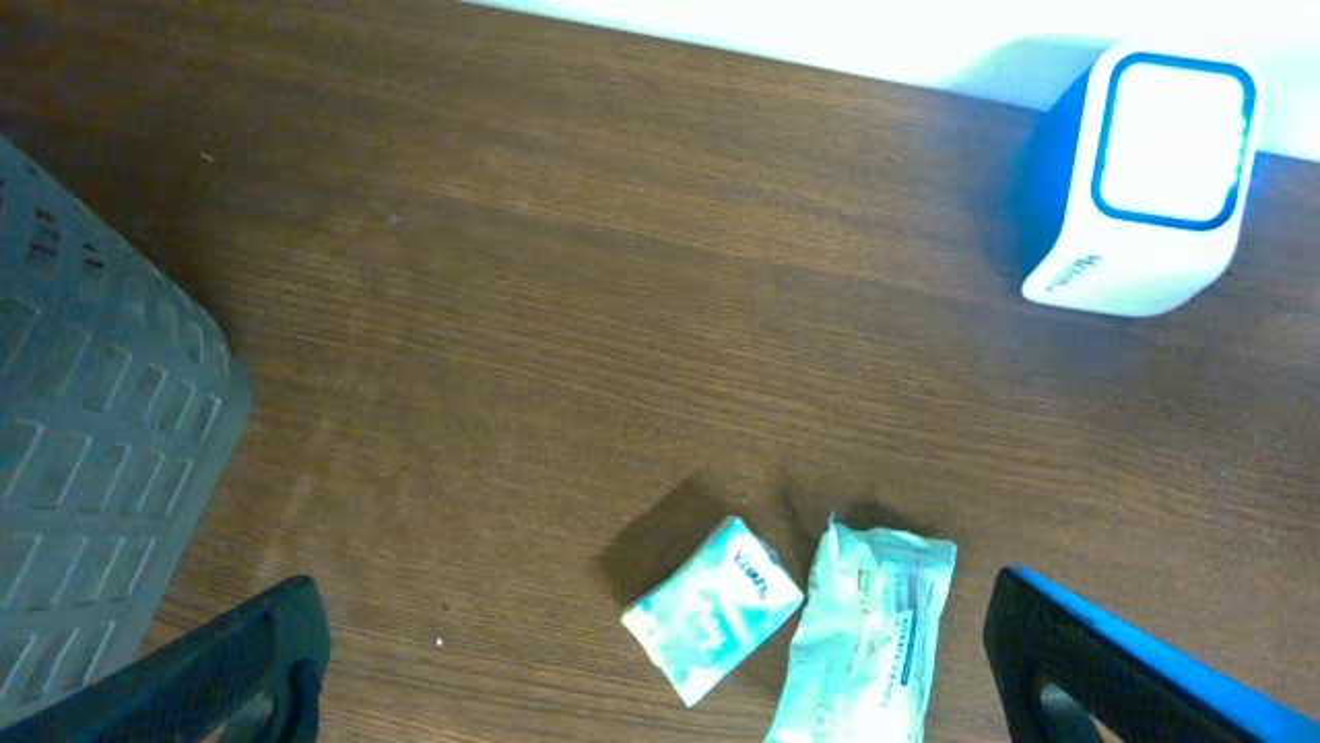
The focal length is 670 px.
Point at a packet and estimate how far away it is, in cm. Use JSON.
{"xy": [854, 698], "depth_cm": 30.0}
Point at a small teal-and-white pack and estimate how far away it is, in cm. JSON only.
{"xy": [708, 616], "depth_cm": 31.6}
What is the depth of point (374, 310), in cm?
38.7
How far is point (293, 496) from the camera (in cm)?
35.4
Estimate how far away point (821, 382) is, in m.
0.38
